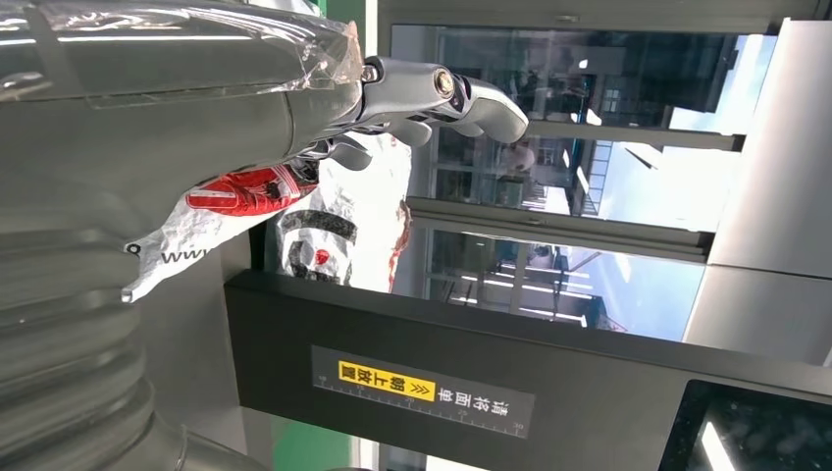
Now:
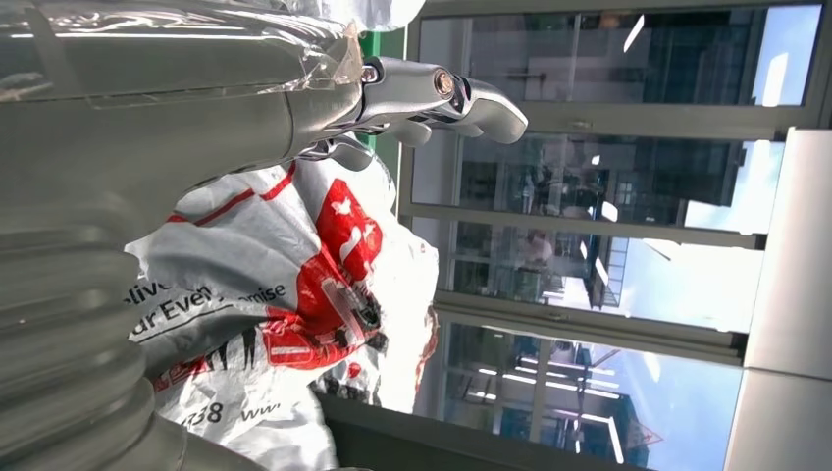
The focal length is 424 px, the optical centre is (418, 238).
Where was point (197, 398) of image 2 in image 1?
hidden
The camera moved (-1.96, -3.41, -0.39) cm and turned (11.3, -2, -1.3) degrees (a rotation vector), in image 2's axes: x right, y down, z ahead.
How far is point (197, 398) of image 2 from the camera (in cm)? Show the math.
In image 1: hidden, so can't triangulate
Depth ≈ 15.5 cm
